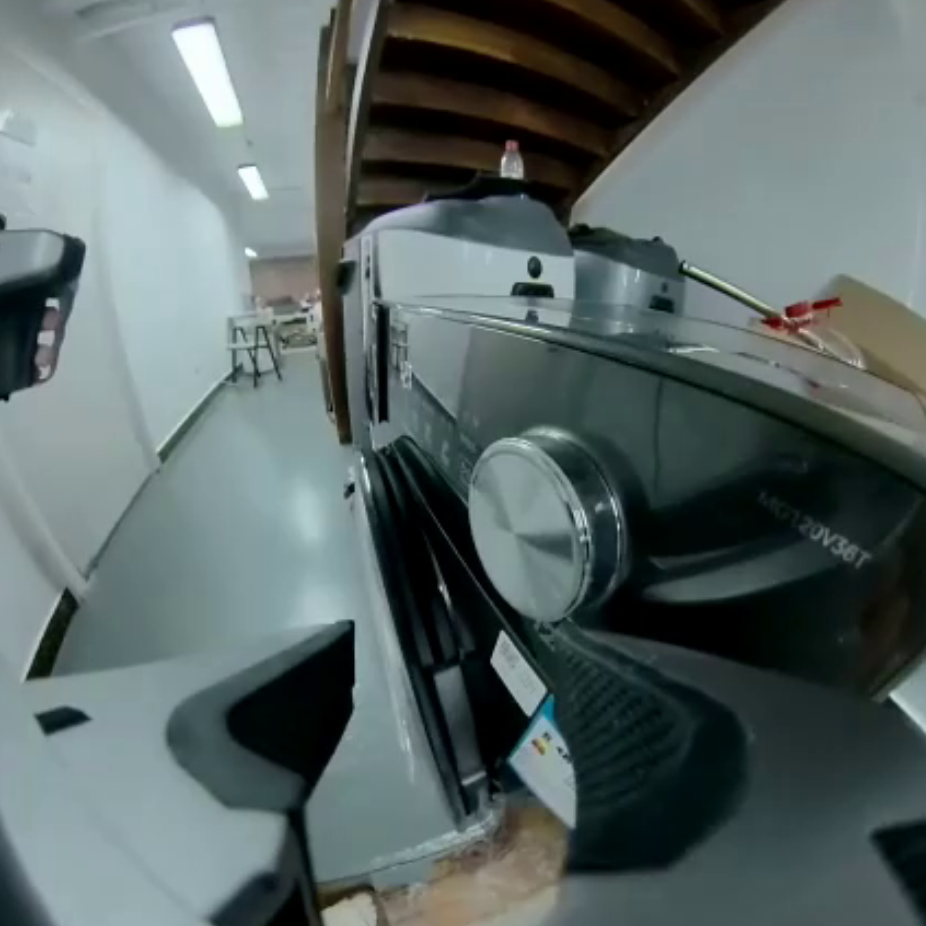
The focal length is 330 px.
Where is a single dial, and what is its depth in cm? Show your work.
Location: (548, 530)
Edge pixels: (521, 435), (576, 611)
Size in the image = sqrt((576 - 521)^2 + (611 - 435)^2) = 184 px
Physical size ≈ 5.5 cm
Distance from the camera = focal length * physical size / size in the image = 330 * 5.5 / 184 = 9.9 cm
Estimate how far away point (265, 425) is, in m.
2.145
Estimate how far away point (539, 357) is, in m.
0.118
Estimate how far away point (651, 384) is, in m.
0.076
